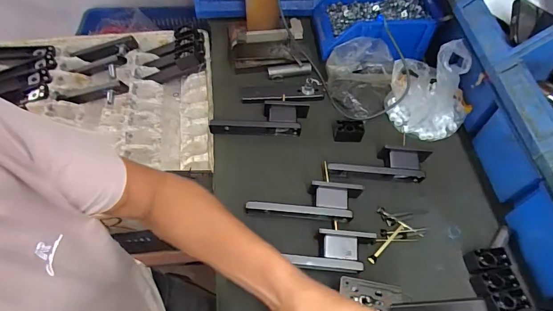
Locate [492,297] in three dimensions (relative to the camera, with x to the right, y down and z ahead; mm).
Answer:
(305, 201, 486)

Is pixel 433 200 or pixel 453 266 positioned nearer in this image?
pixel 453 266

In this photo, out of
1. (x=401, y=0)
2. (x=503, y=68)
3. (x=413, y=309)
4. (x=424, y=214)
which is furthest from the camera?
(x=401, y=0)

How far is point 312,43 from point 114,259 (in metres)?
0.583

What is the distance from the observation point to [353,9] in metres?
0.778

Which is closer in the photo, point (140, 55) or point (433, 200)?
point (433, 200)

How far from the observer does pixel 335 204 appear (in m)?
0.552

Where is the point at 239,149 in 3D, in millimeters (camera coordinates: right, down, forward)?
(-71, -11, 655)

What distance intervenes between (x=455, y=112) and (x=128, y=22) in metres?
1.127

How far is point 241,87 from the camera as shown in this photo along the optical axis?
0.717m

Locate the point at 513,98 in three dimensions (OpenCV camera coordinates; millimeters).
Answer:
(334, -81, 483)

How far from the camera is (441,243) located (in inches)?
21.60

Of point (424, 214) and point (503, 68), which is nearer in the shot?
point (503, 68)

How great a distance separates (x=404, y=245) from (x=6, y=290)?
1.635ft

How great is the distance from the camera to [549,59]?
1.616ft

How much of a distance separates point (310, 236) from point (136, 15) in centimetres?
108.3

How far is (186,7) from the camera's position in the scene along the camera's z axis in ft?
3.811

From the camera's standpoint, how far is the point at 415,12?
759 mm

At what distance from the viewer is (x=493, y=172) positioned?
0.610 meters

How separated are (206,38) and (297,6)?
0.241 metres

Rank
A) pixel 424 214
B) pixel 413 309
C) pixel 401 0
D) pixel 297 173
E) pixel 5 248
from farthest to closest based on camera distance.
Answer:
pixel 401 0 > pixel 297 173 > pixel 424 214 > pixel 413 309 > pixel 5 248

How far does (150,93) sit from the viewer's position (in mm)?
802

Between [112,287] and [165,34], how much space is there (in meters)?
0.662
